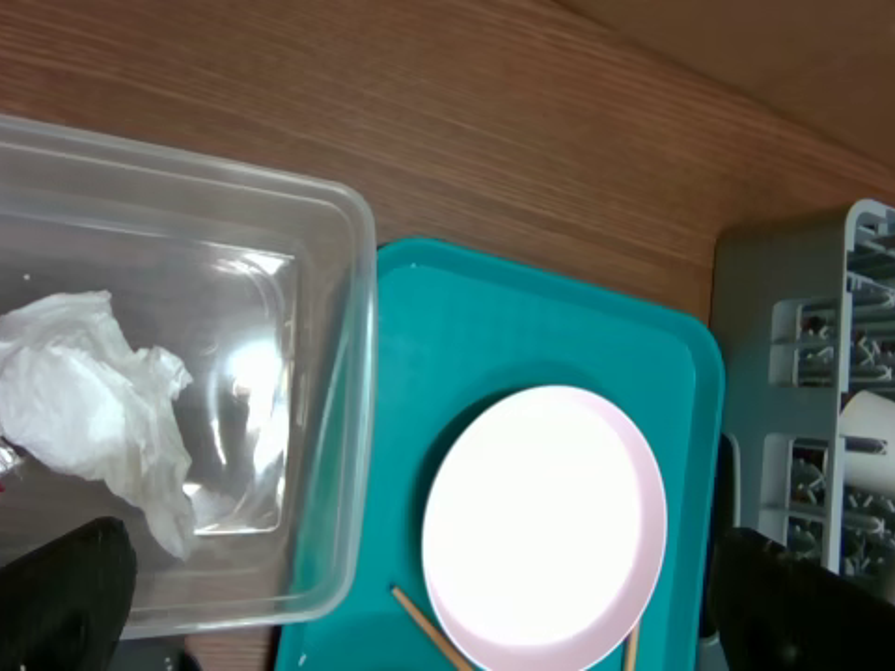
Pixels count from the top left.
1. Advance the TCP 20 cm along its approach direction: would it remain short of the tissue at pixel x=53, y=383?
no
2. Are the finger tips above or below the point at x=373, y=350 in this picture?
below
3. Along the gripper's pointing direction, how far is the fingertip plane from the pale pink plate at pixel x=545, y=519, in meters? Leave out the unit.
0.243
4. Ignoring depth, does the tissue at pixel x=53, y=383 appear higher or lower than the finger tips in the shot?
higher
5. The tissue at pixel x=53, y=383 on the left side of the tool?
yes
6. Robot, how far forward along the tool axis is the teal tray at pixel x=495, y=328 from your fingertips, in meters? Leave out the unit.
0.296
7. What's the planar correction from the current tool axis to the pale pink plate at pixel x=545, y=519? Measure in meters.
0.081 to the right / 0.218 down
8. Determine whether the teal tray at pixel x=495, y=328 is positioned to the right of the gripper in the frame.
yes
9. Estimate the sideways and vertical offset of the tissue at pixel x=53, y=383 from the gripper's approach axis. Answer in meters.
0.159 to the left / 0.059 down
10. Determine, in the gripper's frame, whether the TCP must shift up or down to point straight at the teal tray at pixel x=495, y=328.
down
